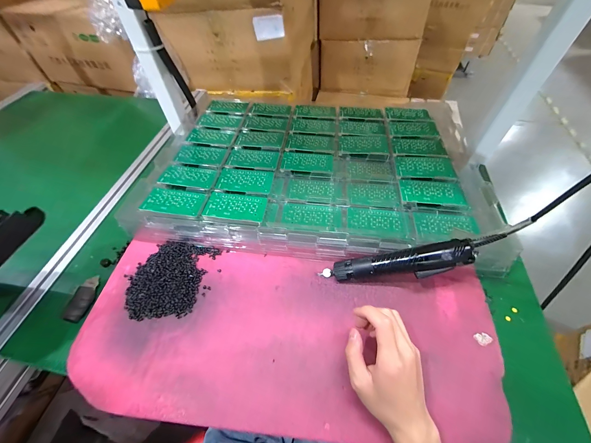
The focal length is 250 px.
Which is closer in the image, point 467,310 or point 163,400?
point 163,400

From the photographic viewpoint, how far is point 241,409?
321mm

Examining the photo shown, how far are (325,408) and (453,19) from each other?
234.1 centimetres

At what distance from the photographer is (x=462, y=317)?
0.38 meters

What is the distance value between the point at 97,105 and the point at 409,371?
1039 mm

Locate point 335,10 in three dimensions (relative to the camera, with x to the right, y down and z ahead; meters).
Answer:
(0.197, -1.034, 1.238)

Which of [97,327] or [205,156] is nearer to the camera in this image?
[97,327]

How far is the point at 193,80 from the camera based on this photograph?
106.5 centimetres

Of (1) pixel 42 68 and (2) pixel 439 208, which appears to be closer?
(2) pixel 439 208

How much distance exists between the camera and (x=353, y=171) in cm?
52.6

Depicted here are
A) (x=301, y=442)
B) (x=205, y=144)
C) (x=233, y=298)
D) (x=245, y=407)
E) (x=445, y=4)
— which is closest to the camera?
(x=245, y=407)

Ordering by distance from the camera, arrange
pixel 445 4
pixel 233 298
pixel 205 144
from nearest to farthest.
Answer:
1. pixel 233 298
2. pixel 205 144
3. pixel 445 4

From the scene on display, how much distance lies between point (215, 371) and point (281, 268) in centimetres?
17.7

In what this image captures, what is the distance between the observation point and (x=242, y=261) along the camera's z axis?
0.45 meters

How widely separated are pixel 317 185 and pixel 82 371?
0.47 meters

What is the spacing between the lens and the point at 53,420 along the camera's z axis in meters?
0.82

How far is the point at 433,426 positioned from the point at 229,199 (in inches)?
16.83

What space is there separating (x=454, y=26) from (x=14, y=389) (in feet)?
8.44

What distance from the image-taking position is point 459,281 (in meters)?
0.42

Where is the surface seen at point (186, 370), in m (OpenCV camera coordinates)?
(-0.153, 0.208, 0.352)

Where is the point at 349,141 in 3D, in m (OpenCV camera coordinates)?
(0.122, -0.180, 0.569)

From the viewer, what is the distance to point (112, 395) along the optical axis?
0.34 metres

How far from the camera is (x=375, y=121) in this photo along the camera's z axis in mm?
615
